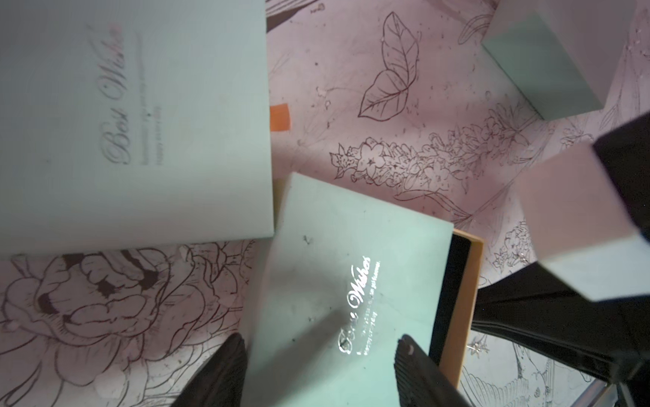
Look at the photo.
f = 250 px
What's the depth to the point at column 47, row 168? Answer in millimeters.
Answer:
72
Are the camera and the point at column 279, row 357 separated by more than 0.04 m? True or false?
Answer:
True
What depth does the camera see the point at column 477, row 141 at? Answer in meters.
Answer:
0.187
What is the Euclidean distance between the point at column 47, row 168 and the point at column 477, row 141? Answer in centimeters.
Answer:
22.8
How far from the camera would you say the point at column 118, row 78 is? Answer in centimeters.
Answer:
7.8
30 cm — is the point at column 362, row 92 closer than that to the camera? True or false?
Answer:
True
